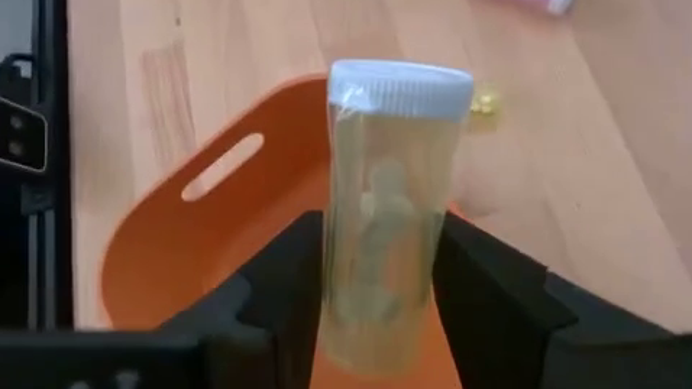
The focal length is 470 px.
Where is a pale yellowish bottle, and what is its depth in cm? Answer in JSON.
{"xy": [381, 207], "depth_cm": 9.2}
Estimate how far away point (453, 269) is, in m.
0.089
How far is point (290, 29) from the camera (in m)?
0.300
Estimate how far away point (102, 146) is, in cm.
30.6
